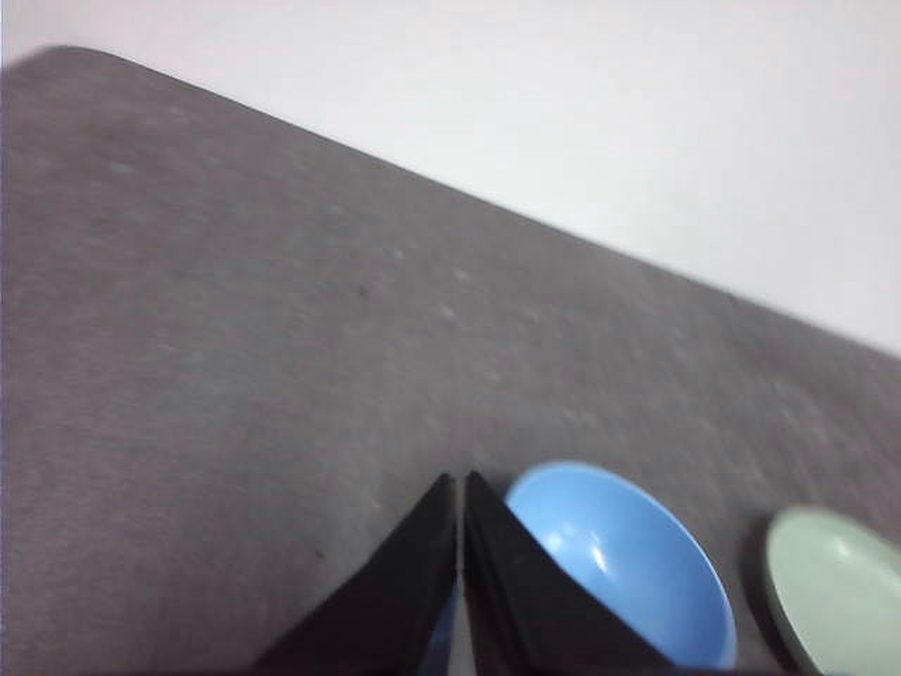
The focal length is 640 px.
Operator: In order to align with the blue bowl at [627, 564], should the arm translate left or right?
Robot: Right
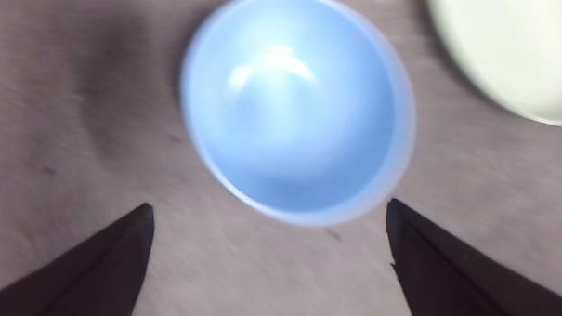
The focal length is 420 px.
Operator: In order to align with the bowl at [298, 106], should the arm translate left or right?
Robot: Right
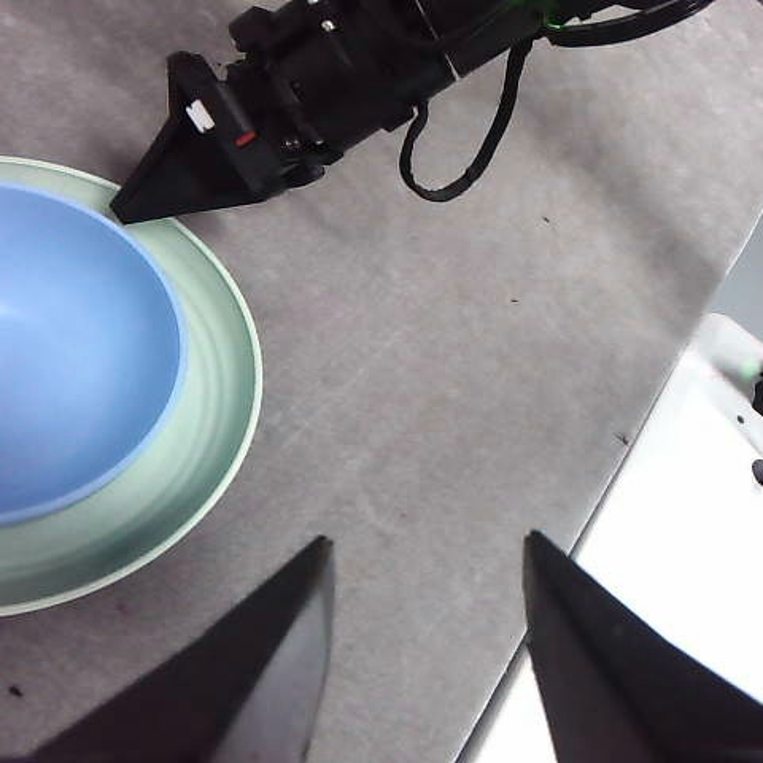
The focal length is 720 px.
Operator: In order to align with the plate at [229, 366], should the arm translate left or right?
Robot: Left
